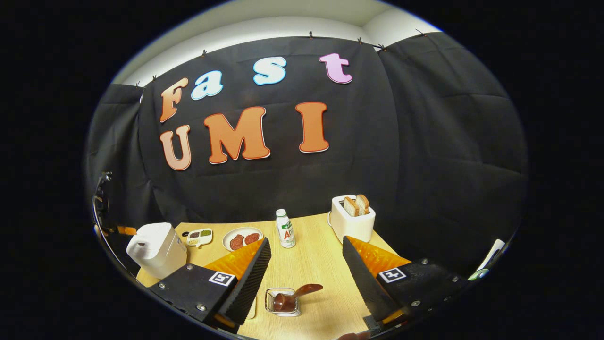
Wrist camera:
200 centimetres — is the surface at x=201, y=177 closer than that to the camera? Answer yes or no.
Yes.
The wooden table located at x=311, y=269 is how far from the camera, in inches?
The depth is 16.2 inches.
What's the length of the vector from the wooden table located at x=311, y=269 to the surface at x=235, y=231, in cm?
Best guess: 48.9 centimetres.
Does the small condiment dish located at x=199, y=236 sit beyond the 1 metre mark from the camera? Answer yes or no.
No.
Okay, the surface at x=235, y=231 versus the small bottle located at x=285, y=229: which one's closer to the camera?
The small bottle located at x=285, y=229 is nearer.
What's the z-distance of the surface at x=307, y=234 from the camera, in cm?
I'd say 63.3 centimetres.
